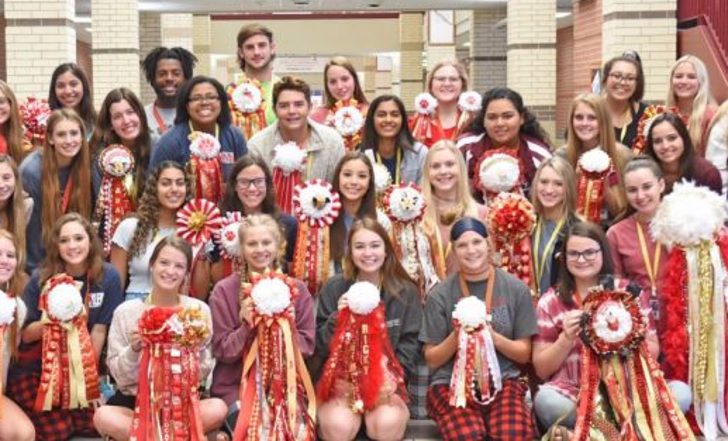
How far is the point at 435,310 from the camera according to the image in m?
5.83

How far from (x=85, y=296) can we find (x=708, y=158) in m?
3.60

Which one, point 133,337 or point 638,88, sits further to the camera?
point 638,88

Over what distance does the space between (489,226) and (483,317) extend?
0.77 m

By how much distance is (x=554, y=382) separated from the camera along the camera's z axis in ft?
19.3

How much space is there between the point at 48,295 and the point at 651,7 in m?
9.57

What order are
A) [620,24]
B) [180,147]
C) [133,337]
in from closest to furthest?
[133,337]
[180,147]
[620,24]

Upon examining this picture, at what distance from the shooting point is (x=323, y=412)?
19.1ft

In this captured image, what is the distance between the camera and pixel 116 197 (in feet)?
21.4

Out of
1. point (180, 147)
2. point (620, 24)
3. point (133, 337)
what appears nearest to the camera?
point (133, 337)

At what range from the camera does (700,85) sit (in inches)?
286

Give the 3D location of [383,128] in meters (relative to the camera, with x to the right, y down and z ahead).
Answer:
(0.11, -0.52, 6.82)

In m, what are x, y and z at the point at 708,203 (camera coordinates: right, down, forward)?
(1.70, -0.08, 5.95)

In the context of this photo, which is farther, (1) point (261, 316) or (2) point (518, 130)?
(2) point (518, 130)

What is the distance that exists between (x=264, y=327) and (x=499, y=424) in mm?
1214

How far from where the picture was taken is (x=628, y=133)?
23.9 feet

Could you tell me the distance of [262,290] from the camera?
5.46m

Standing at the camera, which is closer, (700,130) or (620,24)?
(700,130)

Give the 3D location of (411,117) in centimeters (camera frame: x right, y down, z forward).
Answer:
(32, -68, 797)

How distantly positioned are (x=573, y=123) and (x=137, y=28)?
40.9ft

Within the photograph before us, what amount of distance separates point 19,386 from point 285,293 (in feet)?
4.94

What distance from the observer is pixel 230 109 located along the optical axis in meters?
7.17

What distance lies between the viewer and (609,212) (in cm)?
668
